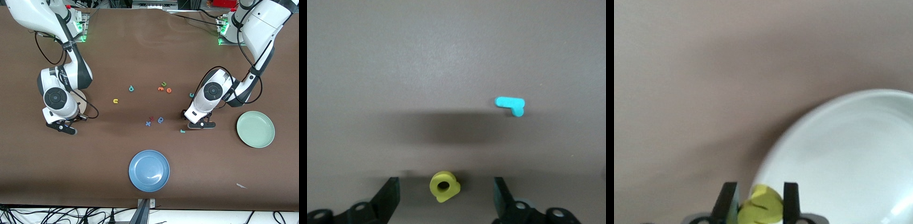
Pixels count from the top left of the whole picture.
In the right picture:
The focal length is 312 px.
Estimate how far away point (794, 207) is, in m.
0.133
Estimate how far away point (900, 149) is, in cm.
26.7
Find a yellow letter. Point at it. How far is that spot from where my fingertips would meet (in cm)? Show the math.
Where the fingertips would meet: at (761, 201), depth: about 16.4 cm
Yellow letter: at (761, 212), depth: about 15.8 cm
Ahead = object depth - fingertip depth = 15.8 - 16.4 = -0.6 cm
Right of the fingertips: about 0.0 cm
Down from the fingertips: about 0.3 cm
Distance = sqrt(ahead^2 + right^2 + down^2) = sqrt((-0.6)^2 + 0.0^2 + 0.3^2) = 0.7 cm
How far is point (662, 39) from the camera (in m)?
0.218
